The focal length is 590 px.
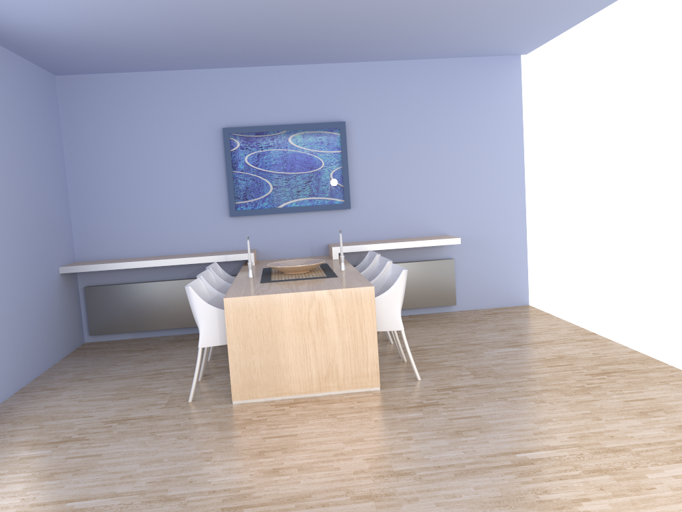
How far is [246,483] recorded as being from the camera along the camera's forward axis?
2.82 metres

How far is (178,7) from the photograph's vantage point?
160 inches

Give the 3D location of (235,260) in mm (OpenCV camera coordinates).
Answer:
(-1023, 42, 5725)

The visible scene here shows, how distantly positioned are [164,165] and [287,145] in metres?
1.26

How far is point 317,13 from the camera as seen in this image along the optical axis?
441cm

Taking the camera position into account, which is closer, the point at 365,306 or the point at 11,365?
the point at 365,306

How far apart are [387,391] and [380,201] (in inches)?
107

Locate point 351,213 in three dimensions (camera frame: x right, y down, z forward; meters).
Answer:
(0.11, -0.45, 6.26)

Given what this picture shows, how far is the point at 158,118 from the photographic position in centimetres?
597

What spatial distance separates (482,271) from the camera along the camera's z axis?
6.46m

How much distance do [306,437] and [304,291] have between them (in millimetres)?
988

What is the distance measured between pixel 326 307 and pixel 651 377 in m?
2.21

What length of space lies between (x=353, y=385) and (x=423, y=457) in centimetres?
110

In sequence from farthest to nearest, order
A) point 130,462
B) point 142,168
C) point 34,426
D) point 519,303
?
point 519,303
point 142,168
point 34,426
point 130,462

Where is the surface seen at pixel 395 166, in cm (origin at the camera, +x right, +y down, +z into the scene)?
(57, -95, 625)

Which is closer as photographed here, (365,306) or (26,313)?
(365,306)

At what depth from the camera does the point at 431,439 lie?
3182mm

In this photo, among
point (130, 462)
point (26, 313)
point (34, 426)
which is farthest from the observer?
point (26, 313)

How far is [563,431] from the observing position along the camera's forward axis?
125 inches

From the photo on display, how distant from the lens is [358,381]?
402cm

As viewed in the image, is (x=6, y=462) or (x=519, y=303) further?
(x=519, y=303)

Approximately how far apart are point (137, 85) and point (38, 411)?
132 inches

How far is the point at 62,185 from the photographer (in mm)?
5826
